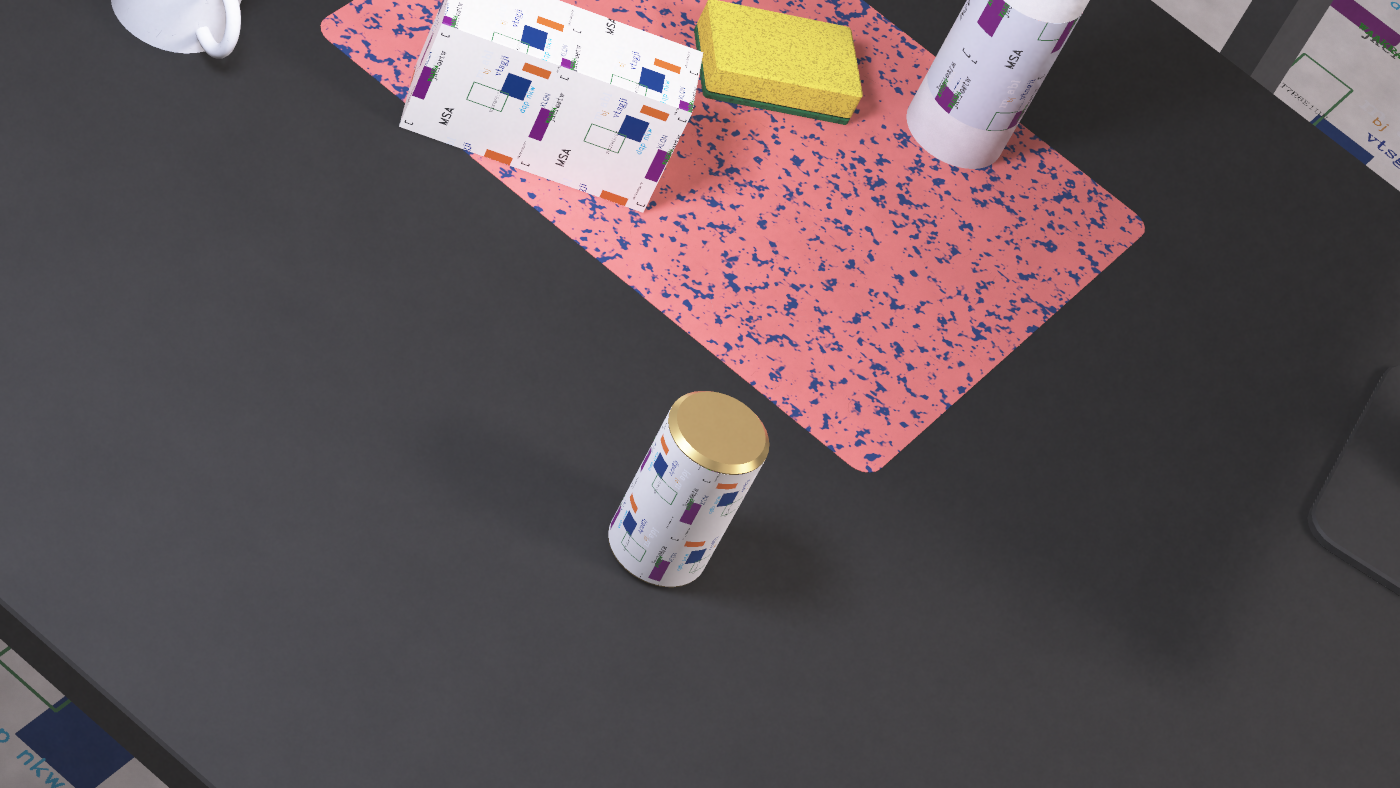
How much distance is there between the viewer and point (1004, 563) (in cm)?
252.0

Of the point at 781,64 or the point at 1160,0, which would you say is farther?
the point at 1160,0

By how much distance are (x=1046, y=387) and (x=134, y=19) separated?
0.674 metres

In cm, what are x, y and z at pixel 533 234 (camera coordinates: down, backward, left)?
(-10.8, -256.9, 11.2)

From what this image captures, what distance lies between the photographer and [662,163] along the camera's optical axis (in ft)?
8.482

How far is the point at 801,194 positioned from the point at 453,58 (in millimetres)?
291

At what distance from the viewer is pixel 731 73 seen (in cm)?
270.5

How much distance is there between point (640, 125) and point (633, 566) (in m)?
0.339

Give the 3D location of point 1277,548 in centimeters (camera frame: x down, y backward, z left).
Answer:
(10.6, -262.2, -39.8)

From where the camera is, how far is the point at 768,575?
7.998 ft

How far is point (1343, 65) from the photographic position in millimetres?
4651

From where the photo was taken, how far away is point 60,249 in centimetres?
240.9

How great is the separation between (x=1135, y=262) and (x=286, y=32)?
25.16 inches

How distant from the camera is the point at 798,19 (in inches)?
108.88

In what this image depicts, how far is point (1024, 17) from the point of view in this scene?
2.666 metres

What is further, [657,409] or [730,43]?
[730,43]

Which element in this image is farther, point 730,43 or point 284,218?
point 730,43
